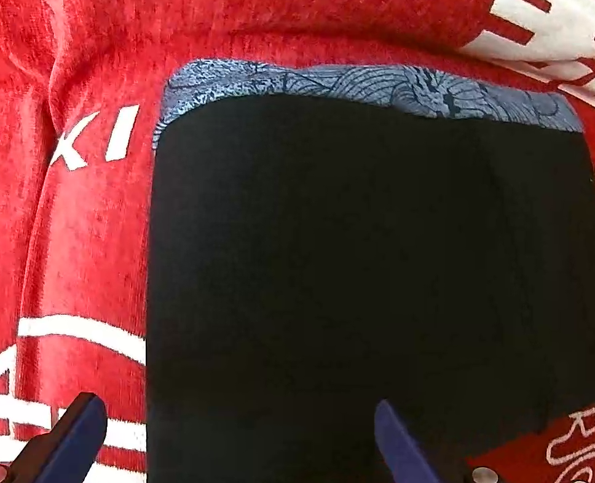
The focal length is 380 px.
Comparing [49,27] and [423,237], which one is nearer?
[423,237]

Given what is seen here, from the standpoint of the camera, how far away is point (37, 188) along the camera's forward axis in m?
0.240

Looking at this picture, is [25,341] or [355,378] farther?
[25,341]

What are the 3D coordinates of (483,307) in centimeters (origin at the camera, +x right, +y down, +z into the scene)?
(7.8, 2.5, 14.2)

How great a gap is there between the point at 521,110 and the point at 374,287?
15.2 cm

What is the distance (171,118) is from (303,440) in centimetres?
14.2

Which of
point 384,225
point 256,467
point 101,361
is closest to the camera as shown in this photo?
point 256,467

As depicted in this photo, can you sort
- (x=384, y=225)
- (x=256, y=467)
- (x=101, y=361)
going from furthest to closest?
(x=101, y=361), (x=384, y=225), (x=256, y=467)

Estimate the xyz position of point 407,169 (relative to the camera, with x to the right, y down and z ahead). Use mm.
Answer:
(46, -31, 153)

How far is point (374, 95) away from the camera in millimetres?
171

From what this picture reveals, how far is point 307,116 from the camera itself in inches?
5.98

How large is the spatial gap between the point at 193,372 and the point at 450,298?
0.101m

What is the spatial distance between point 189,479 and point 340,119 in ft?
0.495

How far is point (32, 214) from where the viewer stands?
0.232m

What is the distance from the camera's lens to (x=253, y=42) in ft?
0.894

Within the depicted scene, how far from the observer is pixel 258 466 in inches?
4.31

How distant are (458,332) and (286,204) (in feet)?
0.270

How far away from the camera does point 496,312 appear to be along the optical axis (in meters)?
0.142

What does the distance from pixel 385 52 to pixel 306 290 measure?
0.252m

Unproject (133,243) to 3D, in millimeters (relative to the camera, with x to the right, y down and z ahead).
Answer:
(-100, 0, 217)

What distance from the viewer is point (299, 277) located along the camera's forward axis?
0.130 meters

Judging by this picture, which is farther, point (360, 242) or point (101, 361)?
point (101, 361)

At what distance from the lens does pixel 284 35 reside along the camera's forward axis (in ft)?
0.890
